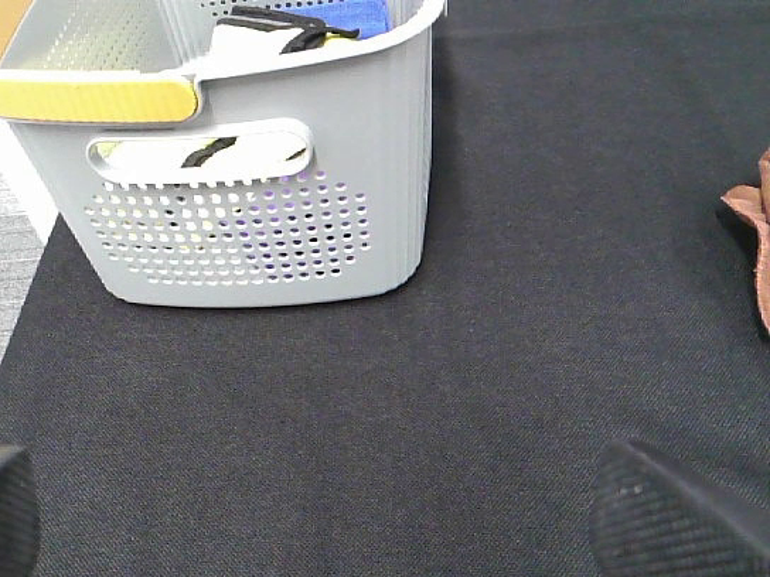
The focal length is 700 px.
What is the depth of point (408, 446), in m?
0.38
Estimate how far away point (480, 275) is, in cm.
45.4
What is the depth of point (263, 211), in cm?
38.5
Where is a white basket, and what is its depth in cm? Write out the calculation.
Location: (322, 225)
Edges: (29, 153), (429, 153)
Size in the image = 429 - 29 = 400 px
Real size: about 21.4 cm
Depth = focal length * real size / size in the image = 700 * 21.4 / 400 = 37.4 cm
